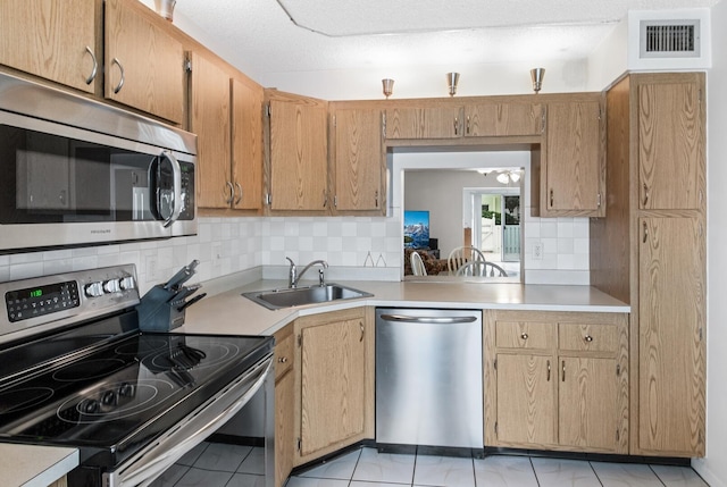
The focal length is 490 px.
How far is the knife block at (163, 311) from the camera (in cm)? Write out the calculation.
Edge pixels: (137, 312), (185, 312)
True span ≈ 18.9 cm
Span in pixels = 185 - 137 = 48 px
Depth = focal length * true span / span in pixels = 490 * 18.9 / 48 = 192.9 cm
